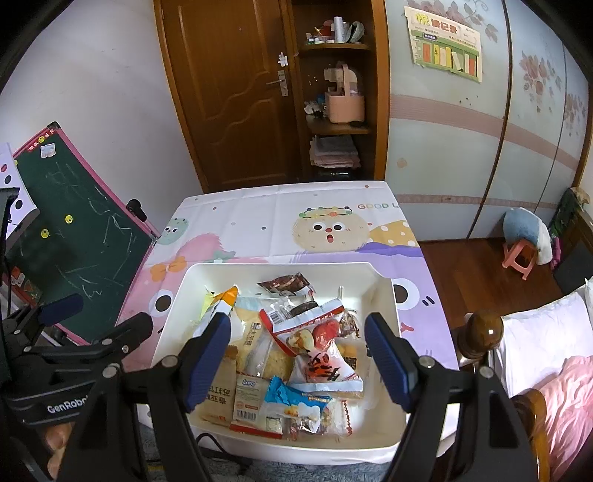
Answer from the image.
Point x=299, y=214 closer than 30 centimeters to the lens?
no
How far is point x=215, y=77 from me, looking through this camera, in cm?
110.8 centimeters
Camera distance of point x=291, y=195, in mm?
608 millimeters
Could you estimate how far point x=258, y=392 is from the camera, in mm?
235 millimeters
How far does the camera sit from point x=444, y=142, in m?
0.834 meters
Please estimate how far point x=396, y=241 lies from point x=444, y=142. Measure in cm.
81.9 centimeters
